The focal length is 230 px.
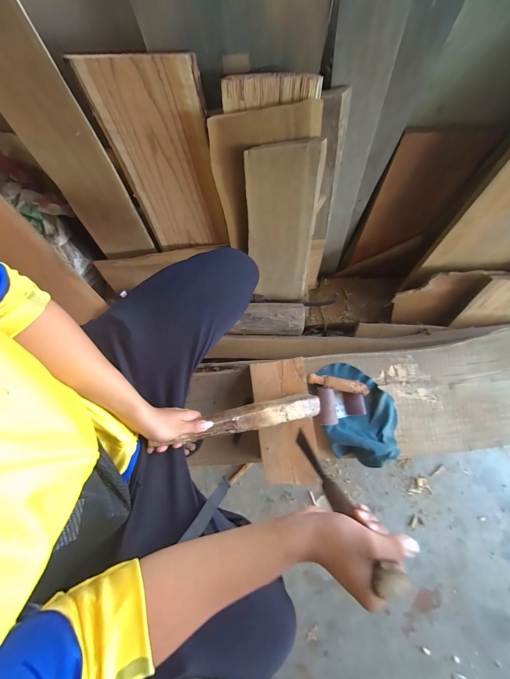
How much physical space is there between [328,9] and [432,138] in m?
0.36

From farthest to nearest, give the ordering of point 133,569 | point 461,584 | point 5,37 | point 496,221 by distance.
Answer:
point 461,584 > point 496,221 > point 5,37 > point 133,569

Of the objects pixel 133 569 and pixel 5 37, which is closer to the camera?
pixel 133 569

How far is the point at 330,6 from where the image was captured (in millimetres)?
372

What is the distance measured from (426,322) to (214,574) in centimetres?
98.1

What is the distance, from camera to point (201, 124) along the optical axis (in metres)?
0.46

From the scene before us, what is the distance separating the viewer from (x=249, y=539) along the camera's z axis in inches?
10.80

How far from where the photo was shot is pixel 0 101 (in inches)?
17.62

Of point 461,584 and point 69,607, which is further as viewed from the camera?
point 461,584

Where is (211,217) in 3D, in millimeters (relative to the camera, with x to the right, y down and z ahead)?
(-122, -343, 645)

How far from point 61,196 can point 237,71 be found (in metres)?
0.66

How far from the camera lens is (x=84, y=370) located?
32.0 cm

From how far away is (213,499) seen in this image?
16.45 inches

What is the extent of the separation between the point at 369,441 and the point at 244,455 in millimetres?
362

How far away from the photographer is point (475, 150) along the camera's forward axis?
0.57 meters

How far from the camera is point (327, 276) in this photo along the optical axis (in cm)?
101.2

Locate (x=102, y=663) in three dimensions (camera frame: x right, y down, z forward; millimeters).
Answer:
(-136, 289, 204)

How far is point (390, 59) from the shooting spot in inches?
16.37

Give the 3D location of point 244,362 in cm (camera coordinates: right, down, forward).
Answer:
(-3.3, 7.5, 73.2)

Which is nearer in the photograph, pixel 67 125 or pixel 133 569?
pixel 133 569

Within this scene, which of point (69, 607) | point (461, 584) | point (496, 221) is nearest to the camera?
point (69, 607)

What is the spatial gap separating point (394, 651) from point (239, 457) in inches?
39.46
